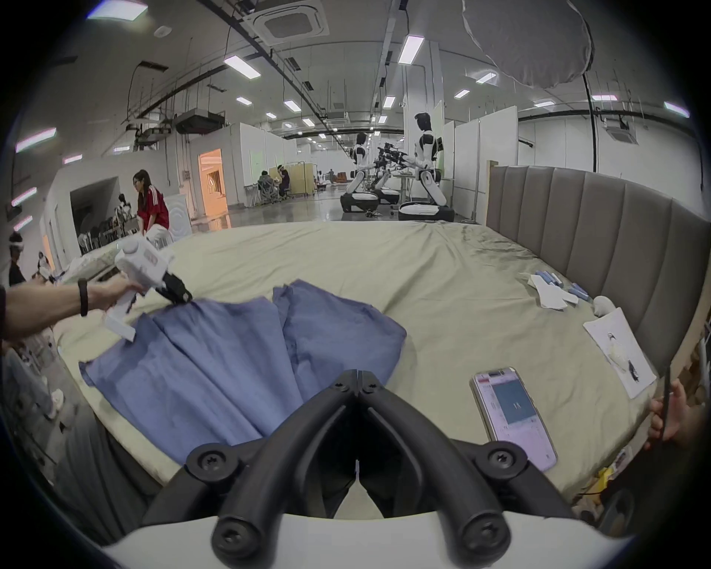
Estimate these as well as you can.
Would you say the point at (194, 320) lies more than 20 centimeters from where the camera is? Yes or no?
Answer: yes
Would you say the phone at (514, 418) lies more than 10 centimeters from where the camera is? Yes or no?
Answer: yes
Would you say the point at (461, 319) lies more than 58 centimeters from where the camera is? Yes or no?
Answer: no
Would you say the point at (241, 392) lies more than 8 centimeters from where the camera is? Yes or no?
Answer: yes
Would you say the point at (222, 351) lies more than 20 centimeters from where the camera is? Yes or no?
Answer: yes
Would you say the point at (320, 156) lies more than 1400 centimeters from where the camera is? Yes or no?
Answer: no
